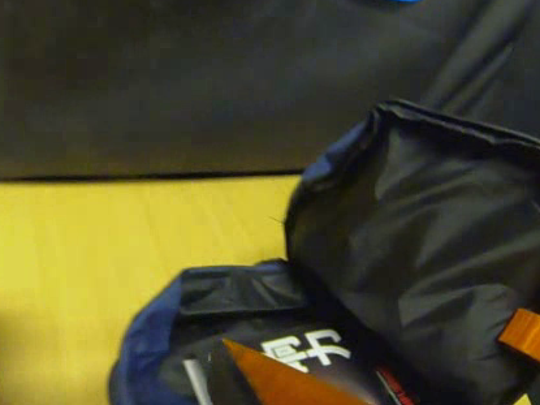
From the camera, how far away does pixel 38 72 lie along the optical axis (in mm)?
312

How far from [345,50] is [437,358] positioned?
14.18 inches

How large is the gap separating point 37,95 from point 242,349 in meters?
0.330

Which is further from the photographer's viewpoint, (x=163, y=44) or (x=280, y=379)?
(x=163, y=44)

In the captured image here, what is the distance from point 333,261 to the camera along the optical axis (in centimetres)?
28.0

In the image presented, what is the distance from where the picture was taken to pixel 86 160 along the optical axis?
42.7cm

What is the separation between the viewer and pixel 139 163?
0.460 metres

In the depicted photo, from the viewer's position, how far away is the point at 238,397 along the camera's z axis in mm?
120

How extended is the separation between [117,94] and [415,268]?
1.028 feet

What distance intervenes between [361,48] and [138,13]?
259mm

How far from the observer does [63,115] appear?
0.364 meters

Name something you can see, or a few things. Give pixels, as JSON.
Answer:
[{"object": "yellow counter", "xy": [56, 250]}]

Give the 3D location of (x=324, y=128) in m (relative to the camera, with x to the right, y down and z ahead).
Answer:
(0.074, -0.104, 0.529)

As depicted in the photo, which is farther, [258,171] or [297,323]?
[258,171]

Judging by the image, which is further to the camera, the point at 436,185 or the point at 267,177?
the point at 267,177

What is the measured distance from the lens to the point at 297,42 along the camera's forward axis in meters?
0.399

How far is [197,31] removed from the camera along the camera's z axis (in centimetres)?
34.0

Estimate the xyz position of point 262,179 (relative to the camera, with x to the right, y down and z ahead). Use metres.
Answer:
(-0.011, -0.037, 0.594)
